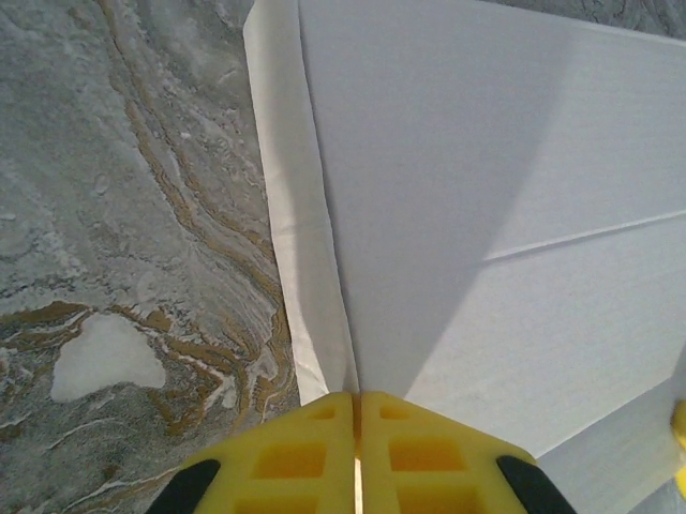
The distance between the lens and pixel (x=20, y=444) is 8.1 centimetres.
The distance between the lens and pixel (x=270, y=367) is 11.1 centimetres.
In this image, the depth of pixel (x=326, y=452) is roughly 6.6 centimetres.
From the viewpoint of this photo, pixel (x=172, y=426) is 9.6 centimetres away.
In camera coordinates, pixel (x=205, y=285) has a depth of 10.2 centimetres.
